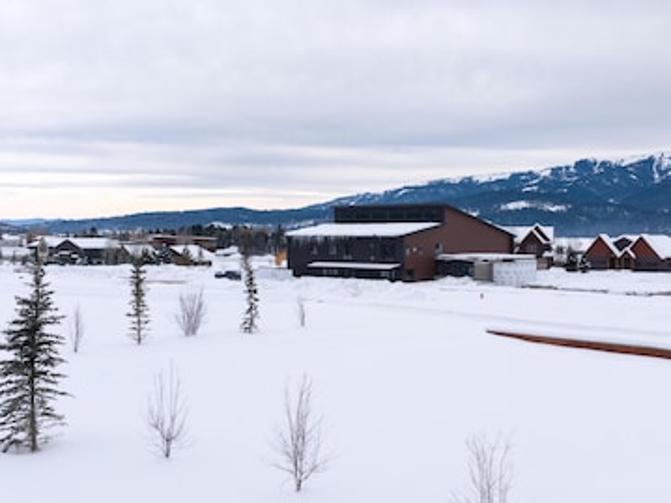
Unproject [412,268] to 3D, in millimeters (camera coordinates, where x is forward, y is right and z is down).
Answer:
(66881, 7244, 1573)

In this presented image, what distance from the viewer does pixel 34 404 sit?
17169mm

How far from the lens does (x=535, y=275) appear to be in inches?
2570

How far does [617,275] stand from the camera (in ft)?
232

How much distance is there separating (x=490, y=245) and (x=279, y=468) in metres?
62.9

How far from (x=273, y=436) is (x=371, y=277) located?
163 ft

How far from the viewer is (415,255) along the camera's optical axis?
2650 inches

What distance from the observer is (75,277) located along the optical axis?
8013 cm

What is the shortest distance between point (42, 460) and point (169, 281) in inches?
2274

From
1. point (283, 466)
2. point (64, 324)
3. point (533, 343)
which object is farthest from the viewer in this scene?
point (64, 324)

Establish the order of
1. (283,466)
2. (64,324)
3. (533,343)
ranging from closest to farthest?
(283,466) → (533,343) → (64,324)

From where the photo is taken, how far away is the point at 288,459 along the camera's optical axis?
49.9ft

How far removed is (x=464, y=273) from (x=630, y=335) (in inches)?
1468

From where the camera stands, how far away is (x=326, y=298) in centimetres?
5366

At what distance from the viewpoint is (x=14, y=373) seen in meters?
17.1

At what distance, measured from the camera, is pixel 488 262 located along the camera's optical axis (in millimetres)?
64545

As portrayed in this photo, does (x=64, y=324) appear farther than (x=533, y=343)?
Yes

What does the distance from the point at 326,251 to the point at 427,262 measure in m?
10.0

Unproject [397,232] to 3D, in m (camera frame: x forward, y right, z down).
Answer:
(66.97, 5.84, -1.77)

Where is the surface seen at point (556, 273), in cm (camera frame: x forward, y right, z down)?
(7403, 2314, 234)

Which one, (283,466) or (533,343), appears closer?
(283,466)

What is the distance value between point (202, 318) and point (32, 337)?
77.9ft
